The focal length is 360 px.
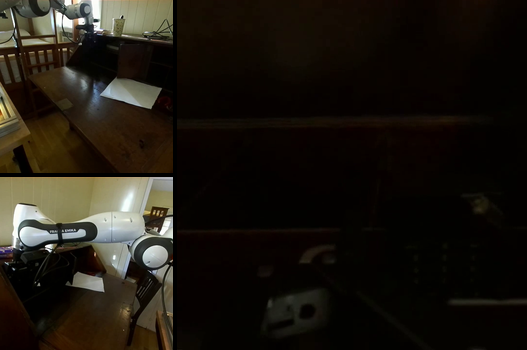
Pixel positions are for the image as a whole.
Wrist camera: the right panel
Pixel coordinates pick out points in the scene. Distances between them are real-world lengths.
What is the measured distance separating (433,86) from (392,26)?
2.34 inches

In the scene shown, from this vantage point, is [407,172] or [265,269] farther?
[407,172]

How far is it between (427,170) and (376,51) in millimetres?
115

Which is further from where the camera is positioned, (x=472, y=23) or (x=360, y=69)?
(x=360, y=69)

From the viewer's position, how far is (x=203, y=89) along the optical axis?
0.33 meters

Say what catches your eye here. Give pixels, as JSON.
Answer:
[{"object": "black remote", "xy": [445, 262]}]

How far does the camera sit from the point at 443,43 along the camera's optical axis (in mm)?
280

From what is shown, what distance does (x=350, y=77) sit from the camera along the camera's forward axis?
0.30 metres

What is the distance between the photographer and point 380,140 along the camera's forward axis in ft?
1.04

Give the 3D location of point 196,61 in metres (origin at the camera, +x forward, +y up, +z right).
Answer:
(0.313, 0.094, -0.127)

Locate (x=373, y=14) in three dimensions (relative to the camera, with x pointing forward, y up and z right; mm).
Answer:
(276, 124, 17)

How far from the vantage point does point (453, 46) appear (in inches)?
11.01

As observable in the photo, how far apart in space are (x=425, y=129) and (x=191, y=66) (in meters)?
0.20

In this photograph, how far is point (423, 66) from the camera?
29.1 cm

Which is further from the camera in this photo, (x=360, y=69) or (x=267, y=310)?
(x=360, y=69)

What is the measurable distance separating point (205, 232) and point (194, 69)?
167mm

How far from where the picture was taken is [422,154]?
1.051 ft

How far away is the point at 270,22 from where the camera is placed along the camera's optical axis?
0.29 meters
